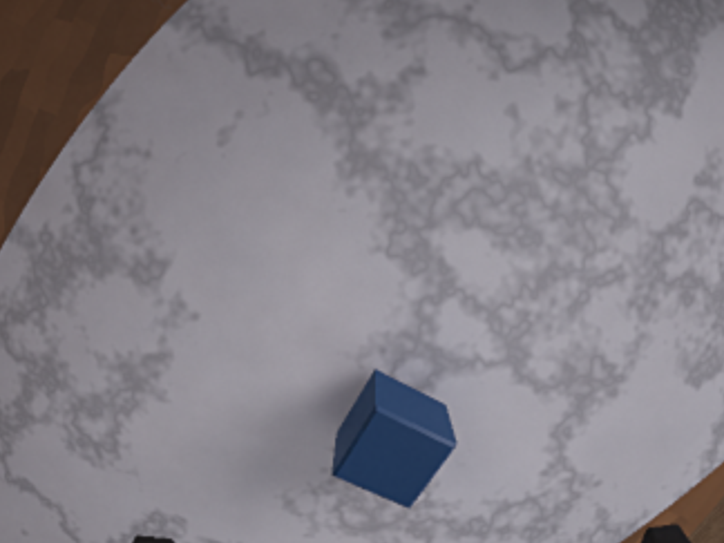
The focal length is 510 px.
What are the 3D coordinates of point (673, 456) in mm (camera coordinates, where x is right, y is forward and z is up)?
(168, 221, -92)

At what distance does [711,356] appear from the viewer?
209mm

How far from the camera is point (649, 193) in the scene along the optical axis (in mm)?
194

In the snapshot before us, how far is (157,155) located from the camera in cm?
19.5

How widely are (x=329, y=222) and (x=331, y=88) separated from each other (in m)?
0.053

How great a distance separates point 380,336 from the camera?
210 mm

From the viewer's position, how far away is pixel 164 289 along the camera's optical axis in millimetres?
207

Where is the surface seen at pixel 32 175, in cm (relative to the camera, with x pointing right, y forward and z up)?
(-14.9, 19.7, 5.1)

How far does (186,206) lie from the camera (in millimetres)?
200

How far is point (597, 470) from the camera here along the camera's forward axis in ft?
0.733

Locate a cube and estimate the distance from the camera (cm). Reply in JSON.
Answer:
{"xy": [392, 441], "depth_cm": 18.1}

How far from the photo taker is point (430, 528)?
232 millimetres
